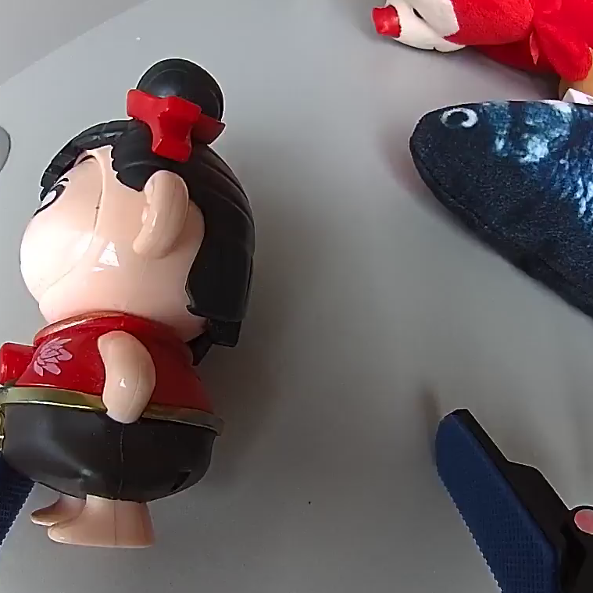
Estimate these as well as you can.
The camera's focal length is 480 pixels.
For the plastic doll, the width is 5.0cm.
